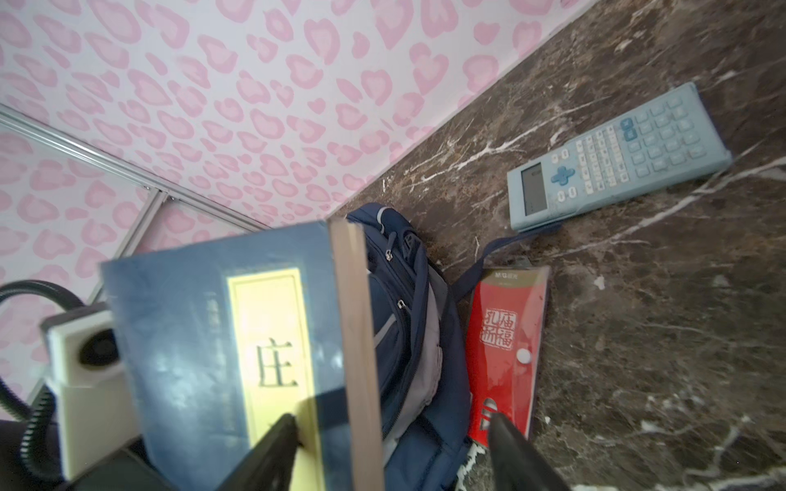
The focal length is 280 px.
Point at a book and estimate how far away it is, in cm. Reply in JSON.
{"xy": [509, 299], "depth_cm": 29.2}
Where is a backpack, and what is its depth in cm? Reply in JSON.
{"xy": [418, 334], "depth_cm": 28.6}
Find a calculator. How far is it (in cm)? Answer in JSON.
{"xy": [656, 147], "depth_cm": 23.3}
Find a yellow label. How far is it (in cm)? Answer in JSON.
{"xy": [266, 295], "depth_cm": 9.8}
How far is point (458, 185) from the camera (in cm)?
42.9
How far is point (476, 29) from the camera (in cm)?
42.6
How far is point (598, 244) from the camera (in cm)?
25.4
